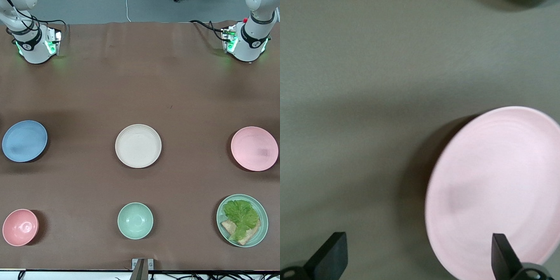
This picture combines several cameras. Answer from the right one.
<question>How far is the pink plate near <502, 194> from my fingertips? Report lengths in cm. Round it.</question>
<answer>16</answer>
